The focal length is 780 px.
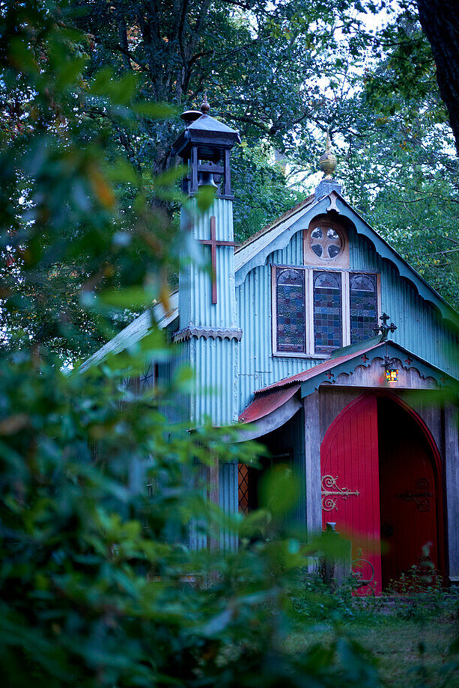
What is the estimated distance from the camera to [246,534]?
89.2 inches

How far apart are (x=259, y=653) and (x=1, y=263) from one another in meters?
1.35

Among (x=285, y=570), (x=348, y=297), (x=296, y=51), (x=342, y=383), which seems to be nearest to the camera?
(x=285, y=570)

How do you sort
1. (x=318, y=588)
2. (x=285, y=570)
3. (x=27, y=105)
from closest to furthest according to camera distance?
(x=285, y=570) < (x=27, y=105) < (x=318, y=588)

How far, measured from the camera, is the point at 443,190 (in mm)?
25794

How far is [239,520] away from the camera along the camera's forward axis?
2.10 metres

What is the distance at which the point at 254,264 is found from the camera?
14.3 metres

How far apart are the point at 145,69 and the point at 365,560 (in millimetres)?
16618

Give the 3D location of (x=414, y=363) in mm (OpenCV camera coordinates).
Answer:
(3036, 313, 12733)

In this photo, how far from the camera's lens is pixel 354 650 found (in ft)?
7.14

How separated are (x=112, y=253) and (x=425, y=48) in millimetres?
8052

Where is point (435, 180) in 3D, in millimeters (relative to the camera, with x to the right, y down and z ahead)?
(6930, -5507, 26024)

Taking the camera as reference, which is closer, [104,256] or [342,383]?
[104,256]

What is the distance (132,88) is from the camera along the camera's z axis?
1844 millimetres

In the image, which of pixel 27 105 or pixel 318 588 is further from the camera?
pixel 318 588

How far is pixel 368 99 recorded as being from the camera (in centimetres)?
1018

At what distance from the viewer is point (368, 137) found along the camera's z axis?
24928 millimetres

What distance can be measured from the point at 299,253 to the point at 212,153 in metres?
2.55

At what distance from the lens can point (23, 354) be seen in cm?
214

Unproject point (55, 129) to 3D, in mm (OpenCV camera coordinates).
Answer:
(-604, -749, 2695)

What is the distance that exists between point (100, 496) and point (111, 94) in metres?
0.97

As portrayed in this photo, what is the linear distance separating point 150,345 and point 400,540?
46.2 ft

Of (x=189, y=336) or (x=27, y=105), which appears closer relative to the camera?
(x=27, y=105)
